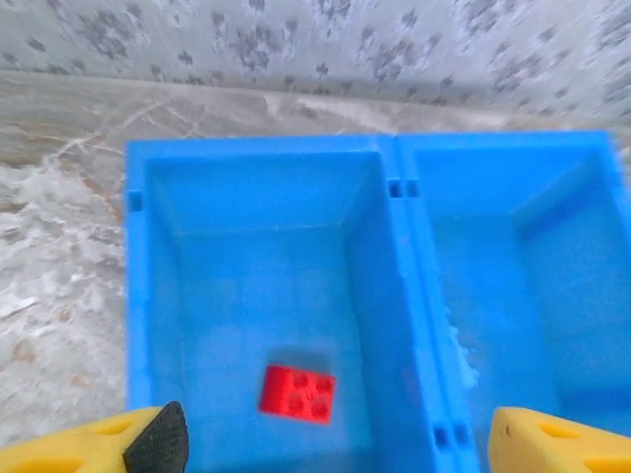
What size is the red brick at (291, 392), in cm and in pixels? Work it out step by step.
True size: about 5.0 cm
Edges: (261, 387), (332, 400)
Size in the image = sqrt((332 - 261)^2 + (400 - 387)^2) = 72 px
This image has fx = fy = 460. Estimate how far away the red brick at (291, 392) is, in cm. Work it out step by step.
Depth = focal length * true size / size in the image = 460 * 5.0 / 72 = 31.9 cm
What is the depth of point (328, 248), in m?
0.364
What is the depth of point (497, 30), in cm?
36.5
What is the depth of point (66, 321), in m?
0.321
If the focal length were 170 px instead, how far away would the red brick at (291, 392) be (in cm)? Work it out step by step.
Depth = focal length * true size / size in the image = 170 * 5.0 / 72 = 11.8 cm
